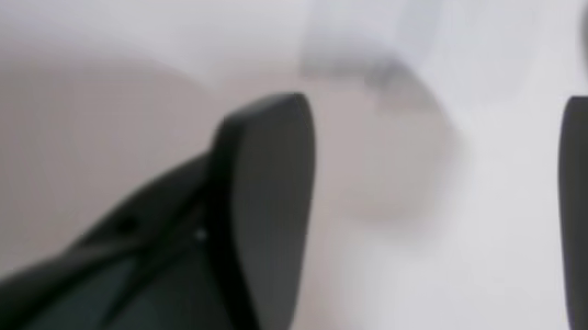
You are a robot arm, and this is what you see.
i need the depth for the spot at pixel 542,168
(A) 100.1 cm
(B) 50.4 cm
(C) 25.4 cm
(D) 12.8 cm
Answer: D
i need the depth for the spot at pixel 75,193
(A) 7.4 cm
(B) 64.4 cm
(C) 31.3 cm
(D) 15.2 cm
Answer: D
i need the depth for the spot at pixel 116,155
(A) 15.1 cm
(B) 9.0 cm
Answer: A
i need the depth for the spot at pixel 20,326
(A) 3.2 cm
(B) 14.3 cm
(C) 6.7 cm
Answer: C
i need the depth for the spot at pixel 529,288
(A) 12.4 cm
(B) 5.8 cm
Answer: A
